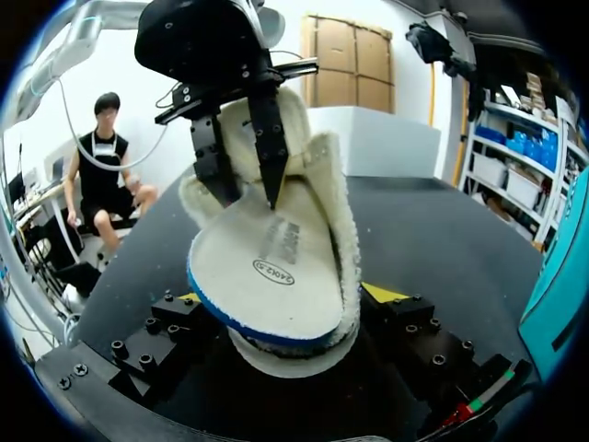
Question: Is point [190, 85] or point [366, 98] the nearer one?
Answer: point [190, 85]

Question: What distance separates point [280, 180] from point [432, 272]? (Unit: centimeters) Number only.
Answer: 15.8

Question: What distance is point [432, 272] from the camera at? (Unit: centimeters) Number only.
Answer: 14.4

